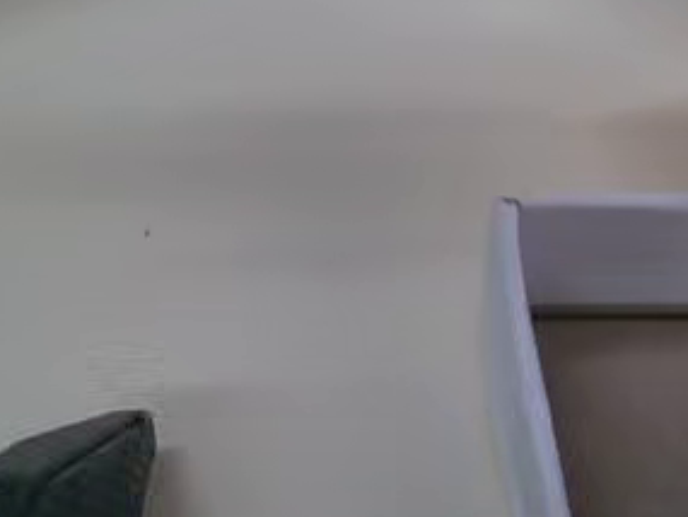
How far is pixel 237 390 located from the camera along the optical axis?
11.2 centimetres

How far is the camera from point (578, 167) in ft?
0.441

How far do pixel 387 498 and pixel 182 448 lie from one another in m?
0.024

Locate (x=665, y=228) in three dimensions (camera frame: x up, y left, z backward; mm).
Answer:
(3, -34, -100)

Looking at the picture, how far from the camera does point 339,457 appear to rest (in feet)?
0.349

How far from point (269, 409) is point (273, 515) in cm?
1.4

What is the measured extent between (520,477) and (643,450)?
18 millimetres

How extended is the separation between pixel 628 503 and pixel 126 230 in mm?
73

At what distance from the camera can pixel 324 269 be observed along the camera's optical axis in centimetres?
12.4

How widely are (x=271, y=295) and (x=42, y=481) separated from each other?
0.174 feet

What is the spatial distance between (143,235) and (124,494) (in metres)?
0.049

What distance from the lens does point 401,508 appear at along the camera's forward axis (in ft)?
0.335

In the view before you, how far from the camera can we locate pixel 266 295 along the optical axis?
12.2cm

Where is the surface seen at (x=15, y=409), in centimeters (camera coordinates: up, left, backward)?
(-1.8, 3.8, -11.0)

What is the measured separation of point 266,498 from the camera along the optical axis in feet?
0.338

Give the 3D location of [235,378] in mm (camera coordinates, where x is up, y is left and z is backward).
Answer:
(-14, 13, -113)

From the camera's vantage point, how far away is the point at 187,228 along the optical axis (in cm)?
13.0

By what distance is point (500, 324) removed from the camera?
100 millimetres
